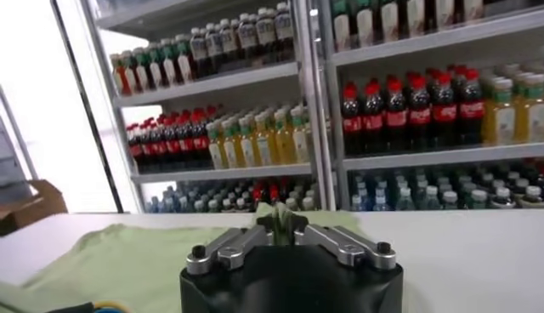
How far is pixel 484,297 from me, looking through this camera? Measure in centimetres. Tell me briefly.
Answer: From the viewpoint of this photo, pixel 484,297 is 27.3 cm away.
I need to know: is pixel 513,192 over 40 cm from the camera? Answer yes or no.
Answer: Yes.
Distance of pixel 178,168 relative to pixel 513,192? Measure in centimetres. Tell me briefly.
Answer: The 3D distance between pixel 513,192 and pixel 178,168 comes to 123.0 cm.
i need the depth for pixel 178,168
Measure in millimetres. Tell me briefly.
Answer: Relative to the camera, pixel 178,168 sits at a depth of 1246 mm.
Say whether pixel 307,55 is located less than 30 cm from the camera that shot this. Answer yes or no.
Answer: No.
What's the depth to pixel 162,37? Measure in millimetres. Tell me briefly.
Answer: Measured from the camera, pixel 162,37 is 1483 mm away.
